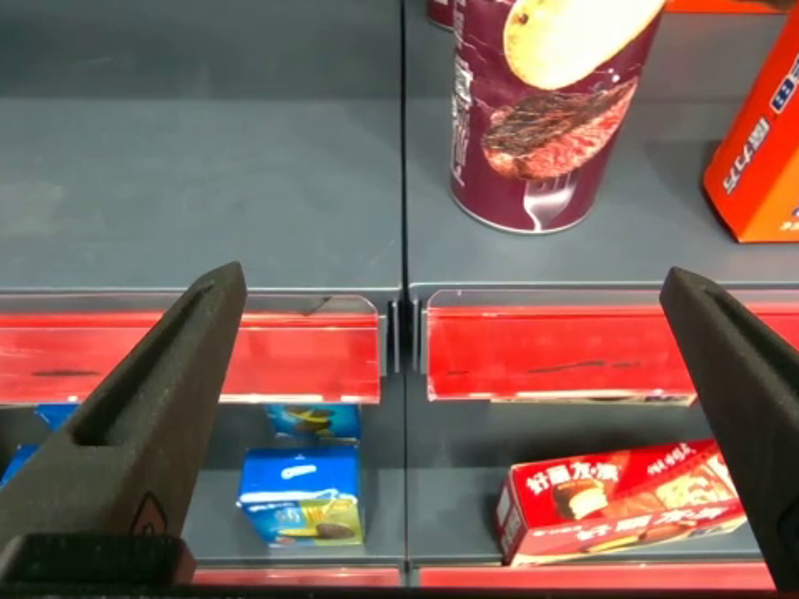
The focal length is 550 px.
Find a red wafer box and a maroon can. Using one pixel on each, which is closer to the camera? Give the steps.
Red wafer box: pixel (596, 504), depth: about 45.7 cm
Maroon can: pixel (551, 52), depth: about 17.4 cm
Depths: 17.4 < 45.7
Closer to the camera: maroon can
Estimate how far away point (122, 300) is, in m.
0.215
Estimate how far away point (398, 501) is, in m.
0.567
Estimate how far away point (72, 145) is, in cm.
27.1
